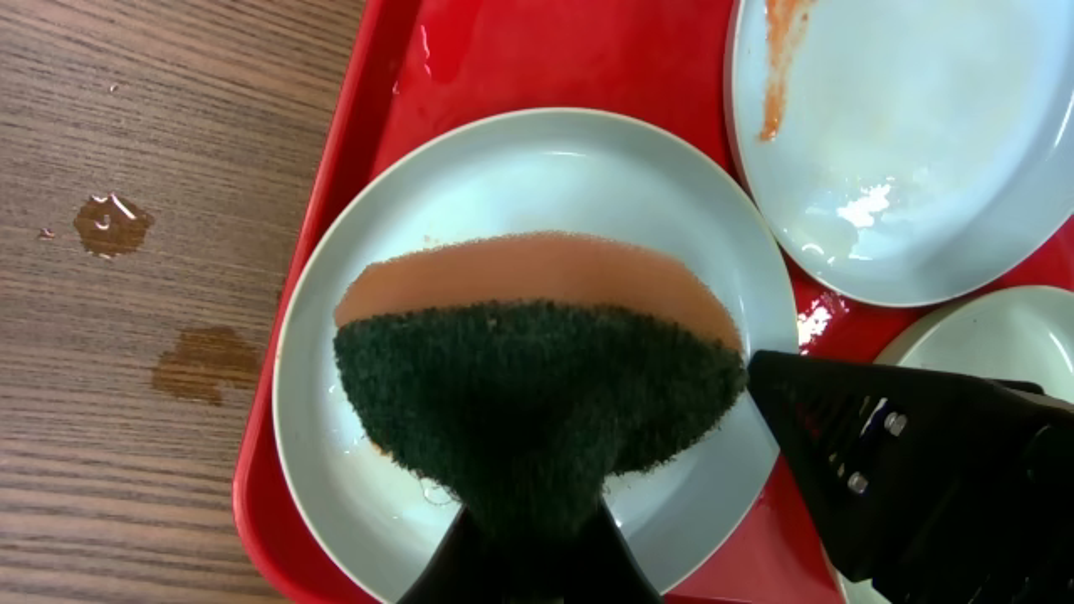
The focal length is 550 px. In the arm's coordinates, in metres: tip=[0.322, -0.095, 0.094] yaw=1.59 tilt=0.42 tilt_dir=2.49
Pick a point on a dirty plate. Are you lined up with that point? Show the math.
Dirty plate: at (579, 170)
Where the gripper would land: (532, 496)
Offset right in the image: about 0.042 m
Offset up in the image: about 0.068 m
Image right, in the arm's axes = (cos(yaw), sin(yaw)) = (cos(1.59), sin(1.59)) = (-0.019, 1.000)
Image up, in the arm's axes = (-sin(yaw), cos(yaw)) = (-1.000, -0.019)
Move = offset right * image right + offset up * image up = 0.042 * (-0.019, 1.000) + 0.068 * (-1.000, -0.019) = (-0.069, 0.041) m
Target = tip + move = (0.322, -0.095) + (-0.069, 0.041) = (0.253, -0.054) m
Distance to move = sqrt((-0.069)^2 + 0.041^2) = 0.080 m
Lined up (within 0.02 m)? 0.080 >= 0.02, so no
